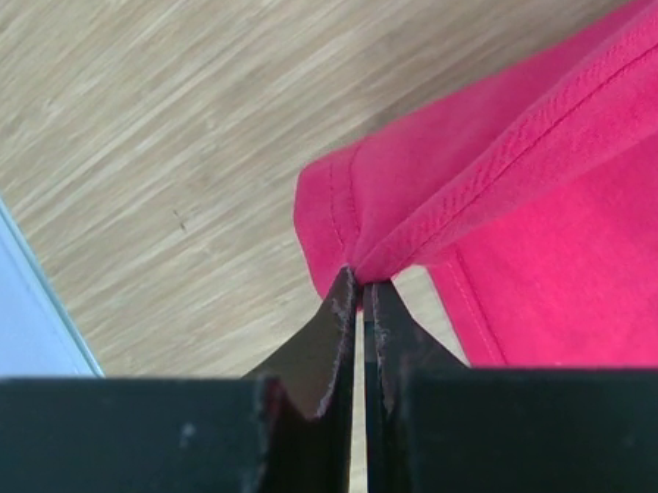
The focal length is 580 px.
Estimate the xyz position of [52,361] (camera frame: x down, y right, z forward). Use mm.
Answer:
(80, -192, 421)

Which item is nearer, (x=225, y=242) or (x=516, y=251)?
(x=516, y=251)

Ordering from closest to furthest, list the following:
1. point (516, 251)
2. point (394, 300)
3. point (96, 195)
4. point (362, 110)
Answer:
point (394, 300), point (516, 251), point (362, 110), point (96, 195)

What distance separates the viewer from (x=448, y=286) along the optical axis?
0.249 m

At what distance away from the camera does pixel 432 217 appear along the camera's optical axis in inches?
5.42

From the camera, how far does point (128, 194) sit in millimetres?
325

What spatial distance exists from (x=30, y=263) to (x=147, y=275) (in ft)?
0.362

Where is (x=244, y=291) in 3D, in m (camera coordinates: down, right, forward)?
(0.023, -0.044, 0.311)

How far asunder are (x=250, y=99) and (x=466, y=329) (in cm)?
14.9

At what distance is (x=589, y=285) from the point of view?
22.0 cm

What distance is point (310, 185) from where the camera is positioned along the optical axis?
0.211 metres

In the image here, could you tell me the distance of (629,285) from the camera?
21.6 cm

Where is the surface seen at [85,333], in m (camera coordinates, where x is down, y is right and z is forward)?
(0.052, -0.146, 0.364)

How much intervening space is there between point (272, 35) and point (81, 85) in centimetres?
12.0

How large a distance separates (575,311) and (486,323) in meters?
0.036

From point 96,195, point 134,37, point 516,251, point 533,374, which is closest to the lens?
point 533,374

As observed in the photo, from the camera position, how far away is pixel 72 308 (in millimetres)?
363

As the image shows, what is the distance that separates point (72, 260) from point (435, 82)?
0.784ft

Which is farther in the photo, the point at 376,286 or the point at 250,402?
the point at 376,286

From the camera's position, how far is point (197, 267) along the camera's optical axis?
319 millimetres

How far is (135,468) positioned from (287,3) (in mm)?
260

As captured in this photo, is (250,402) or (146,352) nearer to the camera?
(250,402)

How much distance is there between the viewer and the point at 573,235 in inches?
8.53
